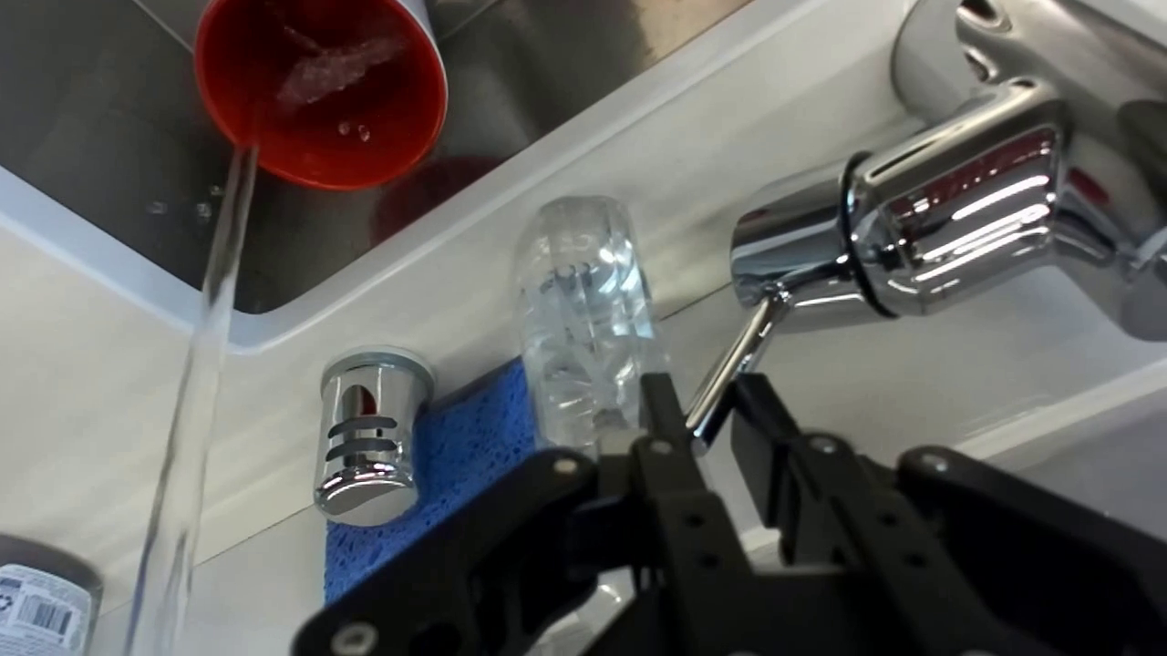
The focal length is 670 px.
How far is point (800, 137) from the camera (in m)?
0.226
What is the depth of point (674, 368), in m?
0.267
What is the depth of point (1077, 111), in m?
0.155
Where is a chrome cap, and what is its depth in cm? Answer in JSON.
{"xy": [369, 428], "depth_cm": 24.5}
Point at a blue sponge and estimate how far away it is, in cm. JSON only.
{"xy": [464, 447], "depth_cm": 26.4}
